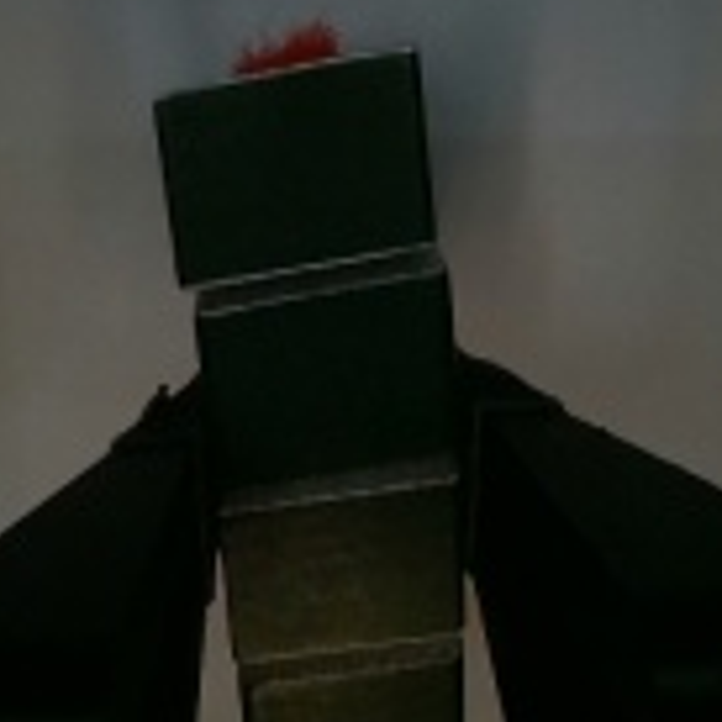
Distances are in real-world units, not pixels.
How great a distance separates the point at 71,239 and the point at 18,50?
28mm

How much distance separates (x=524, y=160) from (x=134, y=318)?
0.252 feet

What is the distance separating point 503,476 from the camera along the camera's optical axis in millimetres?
108

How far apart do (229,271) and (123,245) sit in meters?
0.06

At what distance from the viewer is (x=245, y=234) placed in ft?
0.35

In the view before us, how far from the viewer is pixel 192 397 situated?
12.5 cm

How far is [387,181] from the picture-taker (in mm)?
107

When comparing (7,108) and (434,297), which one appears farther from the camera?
(7,108)

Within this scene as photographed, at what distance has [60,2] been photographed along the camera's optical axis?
0.14 meters

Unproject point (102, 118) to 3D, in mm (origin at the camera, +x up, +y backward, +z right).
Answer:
(33, -147, -48)

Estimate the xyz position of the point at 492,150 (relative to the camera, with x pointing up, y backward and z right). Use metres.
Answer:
(0.028, -0.149, 0.023)

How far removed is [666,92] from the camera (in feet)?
0.48

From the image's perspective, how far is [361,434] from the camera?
11.2cm

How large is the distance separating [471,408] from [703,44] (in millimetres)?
67

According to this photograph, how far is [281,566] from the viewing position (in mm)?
114

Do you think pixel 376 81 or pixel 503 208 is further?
pixel 503 208

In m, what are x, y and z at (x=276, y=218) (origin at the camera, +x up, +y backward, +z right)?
(0.014, -0.106, -0.011)

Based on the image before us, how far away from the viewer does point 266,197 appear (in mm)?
106

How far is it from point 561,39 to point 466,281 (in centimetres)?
3.6

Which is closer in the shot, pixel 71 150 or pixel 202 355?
pixel 202 355
